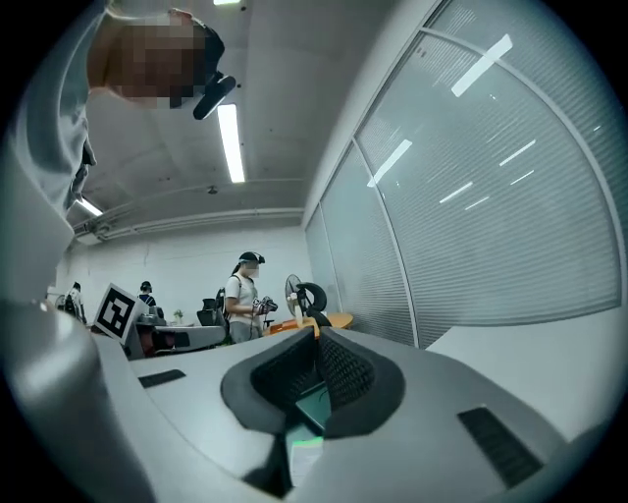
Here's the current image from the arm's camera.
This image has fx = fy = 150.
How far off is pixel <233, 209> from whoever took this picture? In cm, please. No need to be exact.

329 cm, roughly.

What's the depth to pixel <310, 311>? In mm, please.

The depth is 744 mm.

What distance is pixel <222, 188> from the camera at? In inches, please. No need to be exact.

It's about 119 in away.

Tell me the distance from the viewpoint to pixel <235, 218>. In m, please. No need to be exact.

Somewhere near 2.98 m.

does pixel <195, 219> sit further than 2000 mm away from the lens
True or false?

true

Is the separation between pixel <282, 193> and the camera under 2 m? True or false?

false

